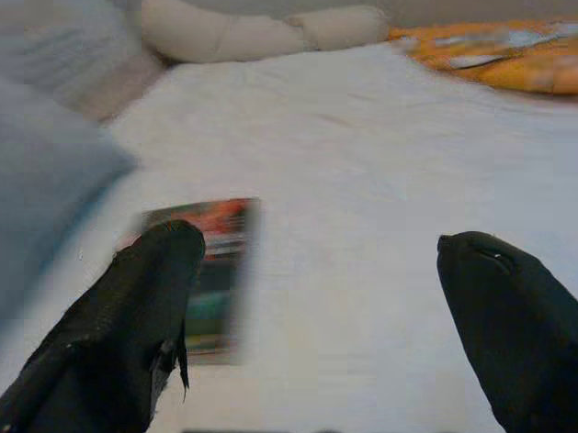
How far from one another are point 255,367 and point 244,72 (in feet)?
2.763

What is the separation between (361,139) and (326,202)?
0.597 feet

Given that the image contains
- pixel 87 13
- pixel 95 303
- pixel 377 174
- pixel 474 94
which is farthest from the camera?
pixel 87 13

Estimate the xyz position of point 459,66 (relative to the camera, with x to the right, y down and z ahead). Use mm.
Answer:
(362, -319, 795)

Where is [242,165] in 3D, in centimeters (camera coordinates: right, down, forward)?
(-6.8, -7.3, 54.6)

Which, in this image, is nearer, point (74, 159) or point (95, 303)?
point (95, 303)

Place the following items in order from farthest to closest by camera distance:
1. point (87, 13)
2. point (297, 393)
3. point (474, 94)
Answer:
point (87, 13), point (474, 94), point (297, 393)

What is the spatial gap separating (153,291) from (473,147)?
556mm

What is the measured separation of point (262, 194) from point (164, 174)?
0.163 metres

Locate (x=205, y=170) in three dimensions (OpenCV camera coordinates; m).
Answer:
(-0.120, -0.066, 0.544)

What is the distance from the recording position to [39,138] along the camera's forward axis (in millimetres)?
414

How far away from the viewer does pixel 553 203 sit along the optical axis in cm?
40.9

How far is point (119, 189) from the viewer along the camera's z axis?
20.31 inches

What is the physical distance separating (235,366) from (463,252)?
23.4 cm

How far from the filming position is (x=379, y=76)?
0.852 metres

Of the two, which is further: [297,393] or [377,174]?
[377,174]

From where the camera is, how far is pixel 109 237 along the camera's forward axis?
42.6 cm

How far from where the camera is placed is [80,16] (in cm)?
82.2

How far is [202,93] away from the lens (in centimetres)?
86.1

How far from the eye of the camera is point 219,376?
0.909ft

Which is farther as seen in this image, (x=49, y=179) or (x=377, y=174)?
(x=377, y=174)

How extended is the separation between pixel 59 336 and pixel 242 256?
12.23 inches

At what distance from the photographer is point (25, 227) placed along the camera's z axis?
1.191 feet
